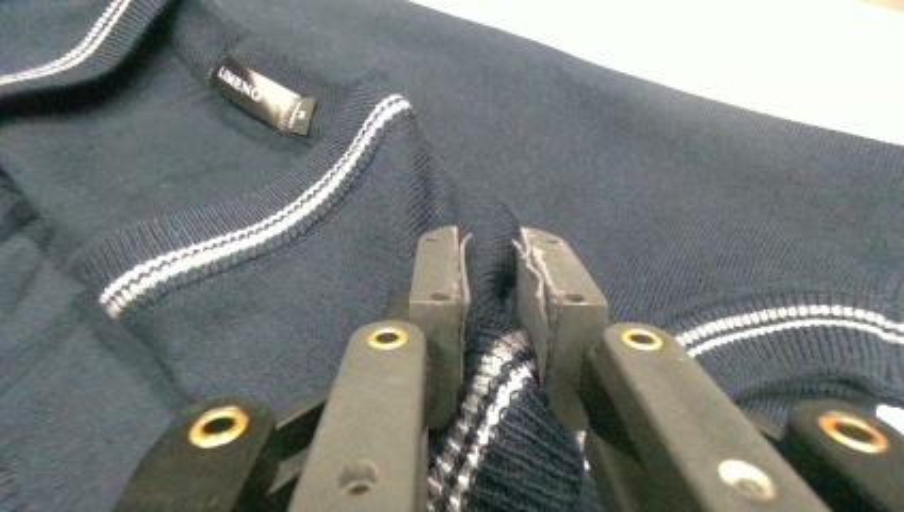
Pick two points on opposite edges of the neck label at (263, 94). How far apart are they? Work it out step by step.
Actual span ≈ 1.7 cm
Endpoints: (254, 115), (271, 79)
Apparent span = sqrt((271 - 254)^2 + (115 - 79)^2) = 40 px
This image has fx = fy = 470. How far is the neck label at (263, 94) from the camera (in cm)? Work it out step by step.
Distance from the camera = focal length * actual span / apparent span = 470 * 1.7 / 40 = 20.0 cm
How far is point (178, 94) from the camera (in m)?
0.209
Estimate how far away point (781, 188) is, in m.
0.168
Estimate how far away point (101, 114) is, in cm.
20.0
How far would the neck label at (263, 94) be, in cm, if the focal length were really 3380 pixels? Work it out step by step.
Distance from the camera = focal length * actual span / apparent span = 3380 * 1.7 / 40 = 143.7 cm
